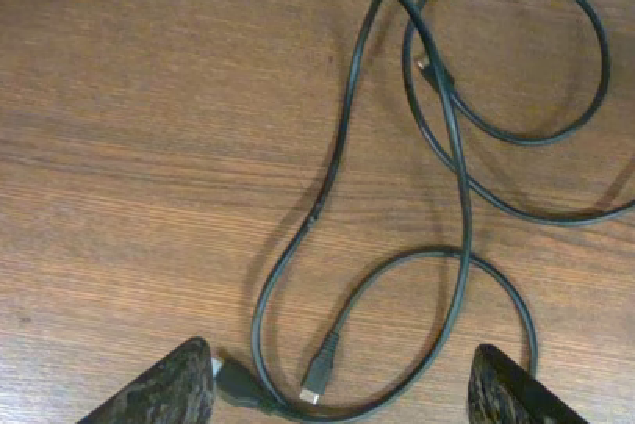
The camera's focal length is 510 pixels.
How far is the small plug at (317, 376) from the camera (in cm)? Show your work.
Physical size ≈ 4.7 cm
Endpoints: (307, 402), (335, 332)
Apparent size = sqrt((335 - 307)^2 + (402 - 332)^2) = 75 px
Distance from the camera = focal length * physical size / apparent size = 510 * 4.7 / 75 = 32.0 cm
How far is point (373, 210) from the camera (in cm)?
34.7
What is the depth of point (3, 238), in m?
0.327
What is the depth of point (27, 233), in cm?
32.9
